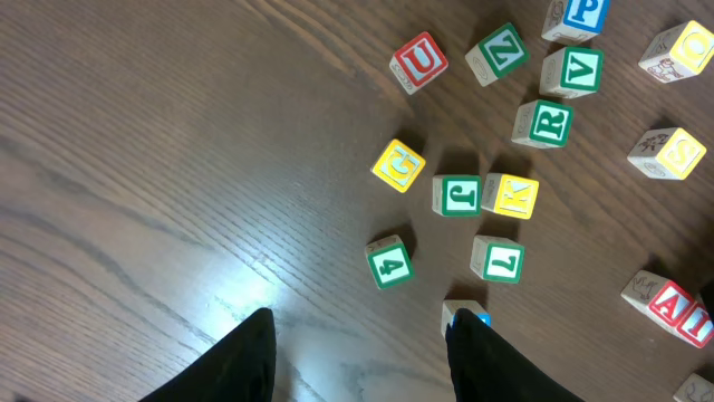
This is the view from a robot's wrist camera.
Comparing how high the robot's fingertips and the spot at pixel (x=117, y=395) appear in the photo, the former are higher.
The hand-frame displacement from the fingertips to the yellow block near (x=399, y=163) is 1.2 in right, 0.8 in down and 7.2 in forward.
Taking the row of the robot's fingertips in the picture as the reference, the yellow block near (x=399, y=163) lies above it.
